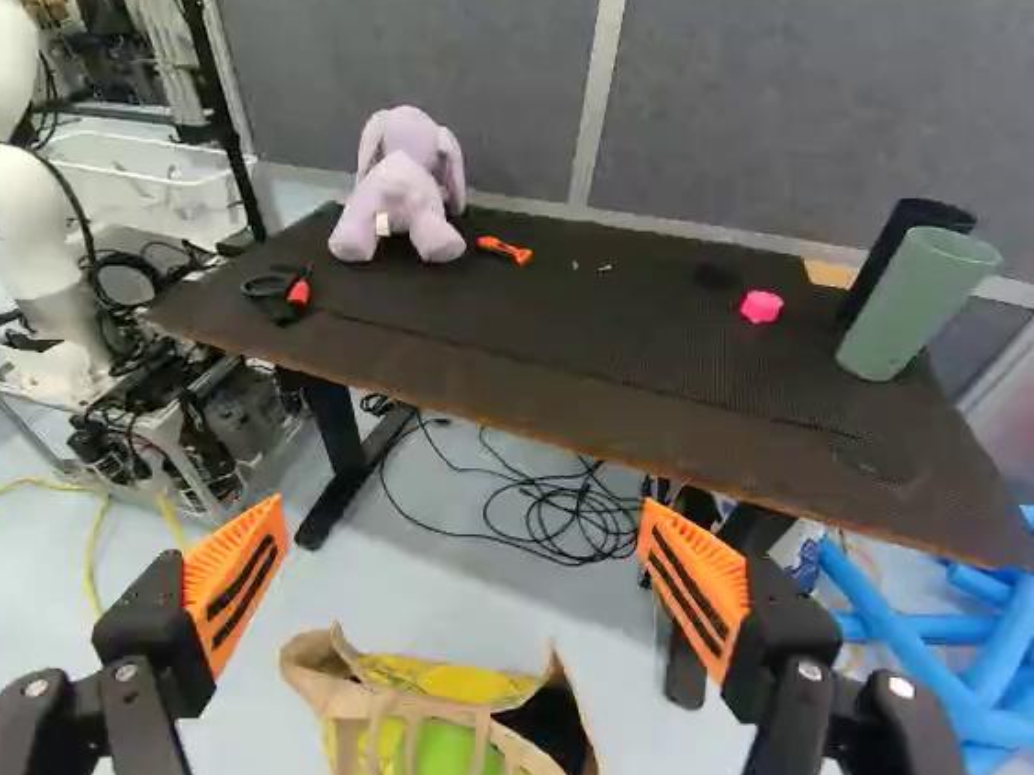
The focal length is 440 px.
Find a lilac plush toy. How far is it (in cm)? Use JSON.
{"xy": [401, 204], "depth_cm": 75.0}
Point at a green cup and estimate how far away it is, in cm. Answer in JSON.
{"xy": [921, 302], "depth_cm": 48.4}
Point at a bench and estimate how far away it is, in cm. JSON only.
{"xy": [594, 381], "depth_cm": 55.9}
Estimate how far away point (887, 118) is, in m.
0.676
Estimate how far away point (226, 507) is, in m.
1.095
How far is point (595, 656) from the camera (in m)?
0.928
